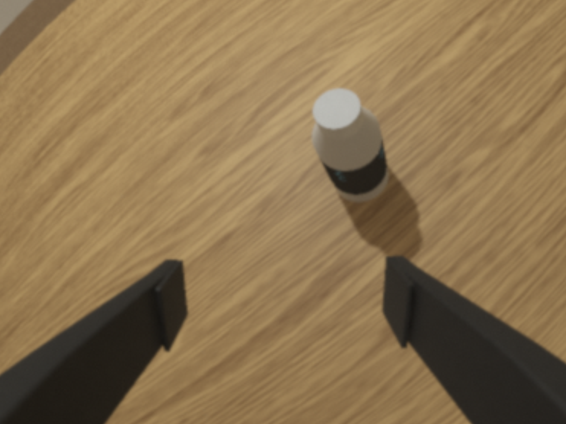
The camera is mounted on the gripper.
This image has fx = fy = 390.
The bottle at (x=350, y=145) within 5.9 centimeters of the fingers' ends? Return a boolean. False
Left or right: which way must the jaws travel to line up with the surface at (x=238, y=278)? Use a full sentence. The surface at (x=238, y=278) is positioned to the gripper's left.
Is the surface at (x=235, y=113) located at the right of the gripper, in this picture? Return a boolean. False
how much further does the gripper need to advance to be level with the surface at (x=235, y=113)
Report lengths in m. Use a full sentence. Counting only the direction the gripper points, the surface at (x=235, y=113) is ahead of the jaw tips by 0.258 meters.
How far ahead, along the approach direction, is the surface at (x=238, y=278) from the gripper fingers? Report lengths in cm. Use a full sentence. The approach depth from the fingertips to the surface at (x=238, y=278) is about 16.5 centimeters.
